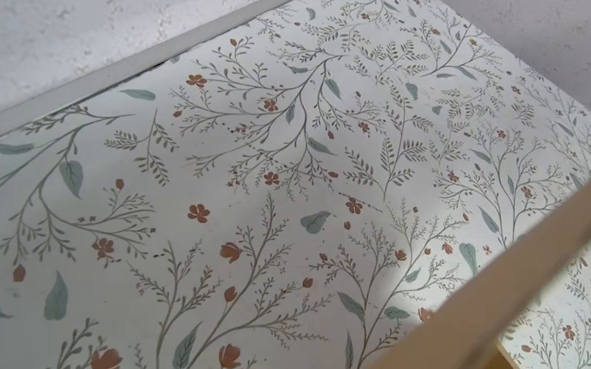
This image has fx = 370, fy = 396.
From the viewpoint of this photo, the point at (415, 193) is 36.4 cm away.
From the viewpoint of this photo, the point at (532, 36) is 66.0 cm away.
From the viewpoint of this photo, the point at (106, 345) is 22.4 cm away.
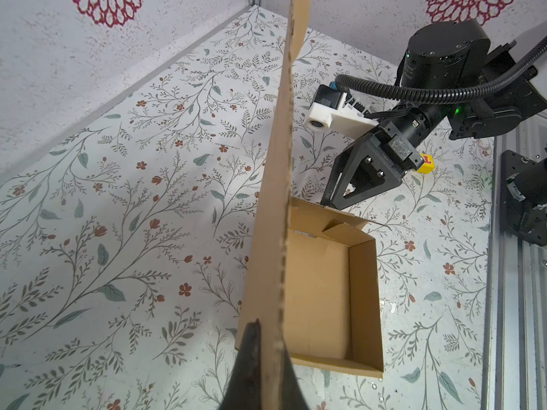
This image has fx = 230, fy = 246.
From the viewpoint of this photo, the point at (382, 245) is 36.3 cm away.
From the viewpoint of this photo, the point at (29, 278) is 27.8 cm away.
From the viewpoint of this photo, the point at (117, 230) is 31.9 cm away.
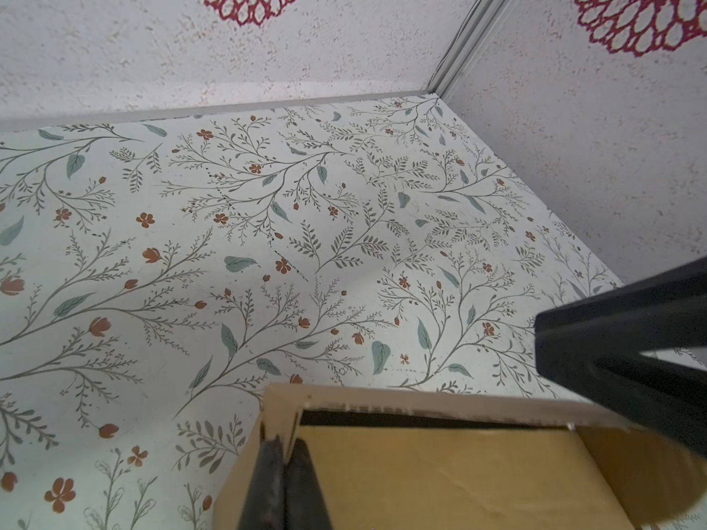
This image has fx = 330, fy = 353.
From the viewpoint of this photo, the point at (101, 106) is 32.6 cm away.
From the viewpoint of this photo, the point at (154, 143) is 32.8 cm away.
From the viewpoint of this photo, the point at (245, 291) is 28.8 cm away.
